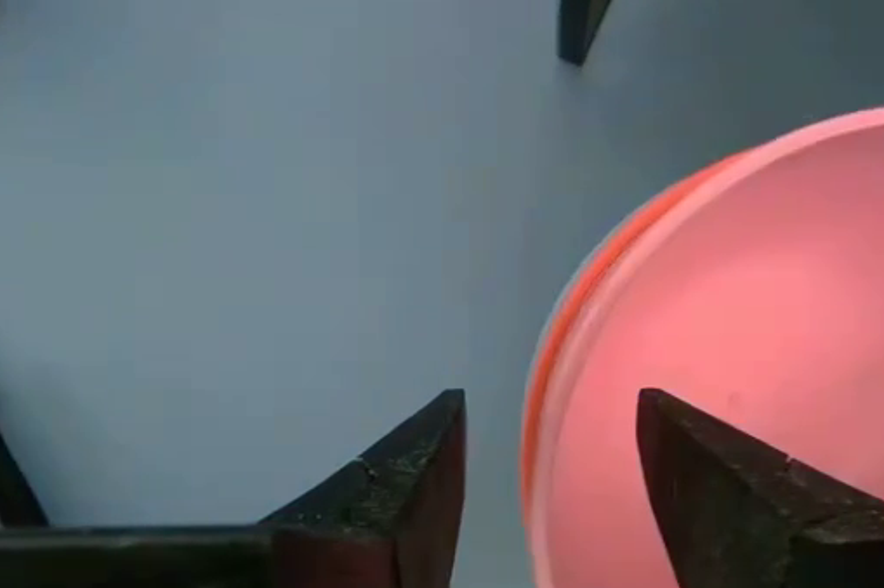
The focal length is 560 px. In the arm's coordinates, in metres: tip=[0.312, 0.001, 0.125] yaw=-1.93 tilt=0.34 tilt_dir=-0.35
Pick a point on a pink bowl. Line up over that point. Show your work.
Pink bowl: at (881, 354)
Where the gripper would land: (528, 358)
Offset right in the image ≈ 0.094 m
Offset up in the image ≈ 0.009 m
Image right, in the arm's axes = (cos(yaw), sin(yaw)) = (cos(-1.93), sin(-1.93)) = (-0.352, -0.936)
Image up, in the arm's axes = (-sin(yaw), cos(yaw)) = (0.936, -0.352)
Move = offset right × image right + offset up × image up = 0.094 × (-0.352, -0.936) + 0.009 × (0.936, -0.352) = (-0.025, -0.091) m
New position = tip + move = (0.312, 0.001) + (-0.025, -0.091) = (0.287, -0.090) m
Distance to move = √((-0.025)² + (-0.091)²) = 0.094 m
Lined up before moving (within 0.02 m)? 0.094 ≥ 0.02, so no
